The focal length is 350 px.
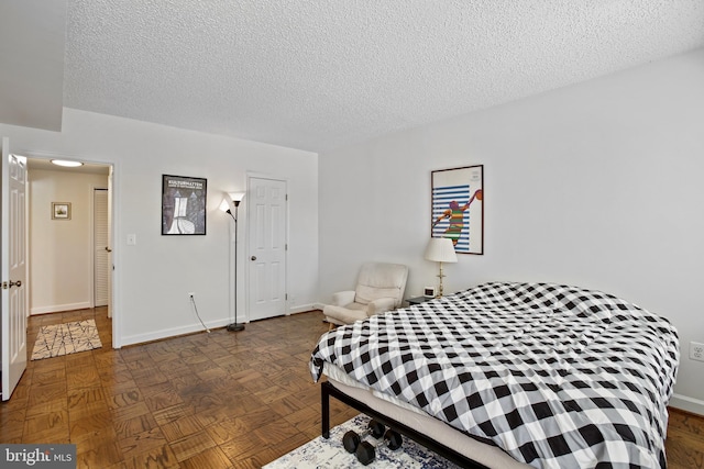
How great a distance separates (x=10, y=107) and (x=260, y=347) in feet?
9.78

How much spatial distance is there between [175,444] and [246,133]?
342 cm

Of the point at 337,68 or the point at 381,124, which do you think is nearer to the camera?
the point at 337,68

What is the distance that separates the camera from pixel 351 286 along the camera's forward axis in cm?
508

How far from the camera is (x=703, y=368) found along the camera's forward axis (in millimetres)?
2430

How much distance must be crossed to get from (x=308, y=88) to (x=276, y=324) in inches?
122

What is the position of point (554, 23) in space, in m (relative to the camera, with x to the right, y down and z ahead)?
(1.20, -1.24, 2.09)

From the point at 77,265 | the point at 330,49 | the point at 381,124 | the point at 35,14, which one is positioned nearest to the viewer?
the point at 35,14

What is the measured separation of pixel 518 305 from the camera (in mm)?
2889

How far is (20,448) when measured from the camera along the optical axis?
204cm

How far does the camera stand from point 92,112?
3.63 metres

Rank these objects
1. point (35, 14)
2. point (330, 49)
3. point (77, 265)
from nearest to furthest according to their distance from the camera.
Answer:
point (35, 14), point (330, 49), point (77, 265)

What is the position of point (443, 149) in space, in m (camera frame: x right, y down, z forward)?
(1.01, -0.93, 3.90)

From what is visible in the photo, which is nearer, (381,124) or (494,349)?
(494,349)

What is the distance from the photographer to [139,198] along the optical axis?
3953mm

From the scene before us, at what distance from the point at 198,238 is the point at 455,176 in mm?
3149

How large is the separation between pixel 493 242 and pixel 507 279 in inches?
15.0

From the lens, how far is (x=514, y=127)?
3.33 metres

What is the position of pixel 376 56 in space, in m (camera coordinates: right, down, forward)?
(0.17, -1.24, 2.47)

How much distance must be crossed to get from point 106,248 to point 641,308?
21.7ft

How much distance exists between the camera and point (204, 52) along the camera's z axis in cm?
239

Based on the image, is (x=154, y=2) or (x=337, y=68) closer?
(x=154, y=2)

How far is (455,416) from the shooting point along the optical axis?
1.48m
